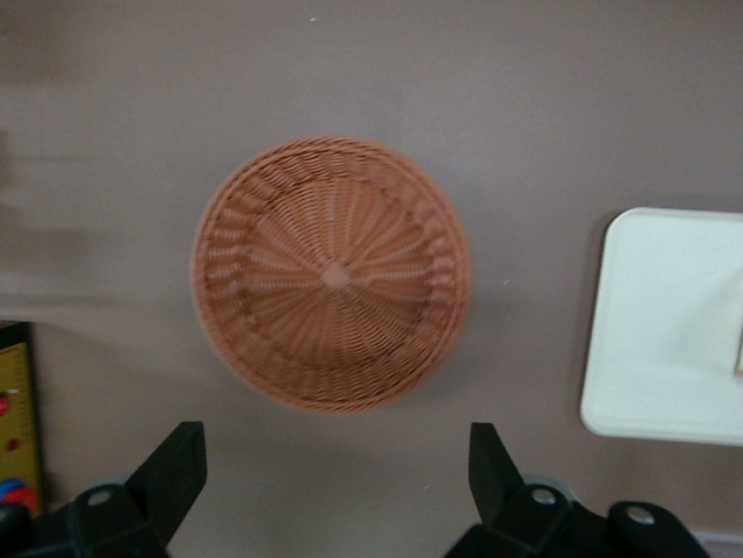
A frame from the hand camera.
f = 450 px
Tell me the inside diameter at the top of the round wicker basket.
273mm
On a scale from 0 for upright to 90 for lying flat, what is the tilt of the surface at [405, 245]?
83°
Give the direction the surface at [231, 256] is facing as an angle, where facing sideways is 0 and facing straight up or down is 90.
37°
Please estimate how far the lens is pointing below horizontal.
81°
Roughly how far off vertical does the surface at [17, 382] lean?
2°
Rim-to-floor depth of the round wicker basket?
47mm
